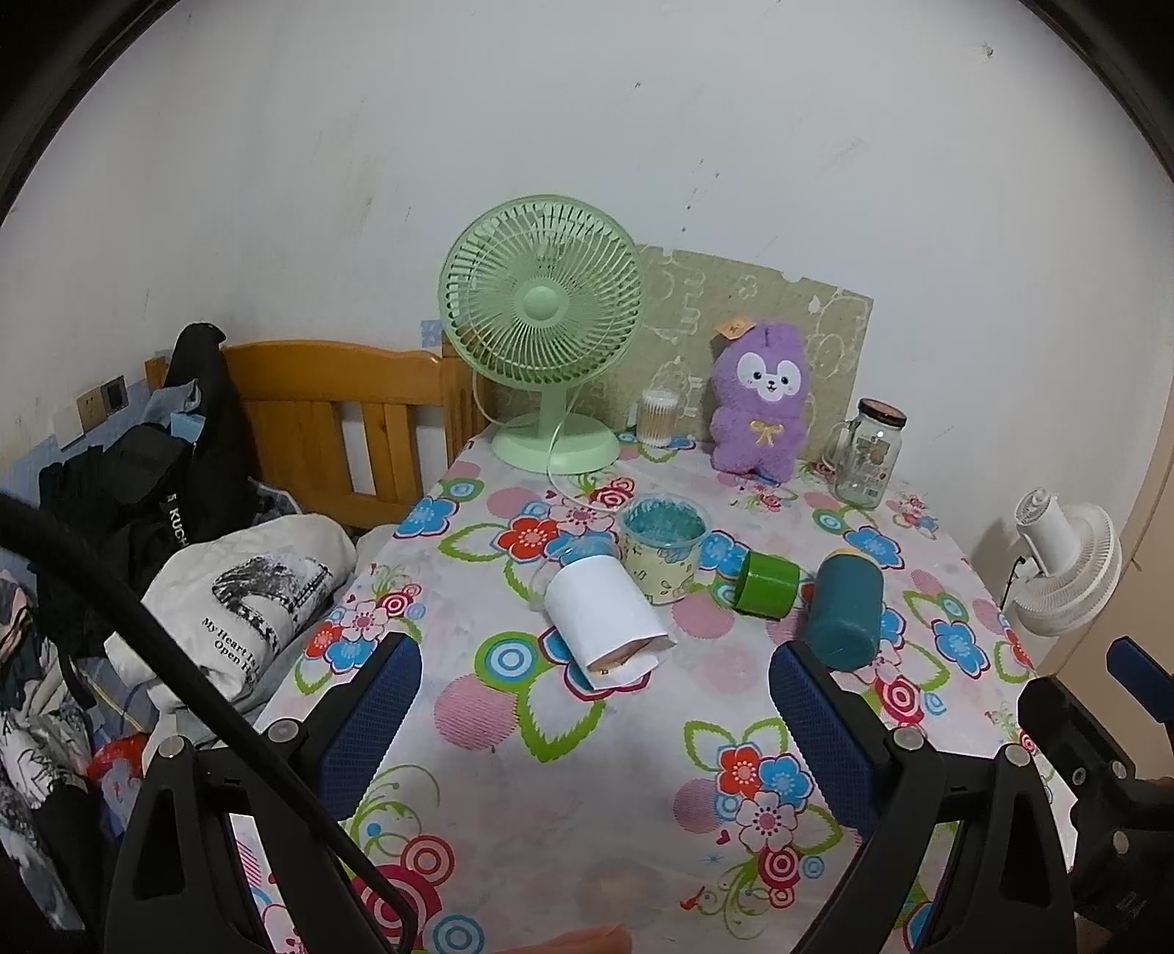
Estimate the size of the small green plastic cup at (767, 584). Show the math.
Physical size ≈ 5.3 cm
Edge pixels: (761, 616), (773, 554)
Size in pixels = √((773 − 761)² + (616 − 554)²) = 63 px
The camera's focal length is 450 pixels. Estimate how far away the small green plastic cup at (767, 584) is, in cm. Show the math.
Distance = focal length × physical size / size in pixels = 450 × 5.3 / 63 = 37.9 cm
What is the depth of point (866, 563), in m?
0.351
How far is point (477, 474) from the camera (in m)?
0.542
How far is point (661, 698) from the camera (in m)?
0.296
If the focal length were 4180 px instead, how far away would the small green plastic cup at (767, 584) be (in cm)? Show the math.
Distance = focal length × physical size / size in pixels = 4180 × 5.3 / 63 = 351.7 cm
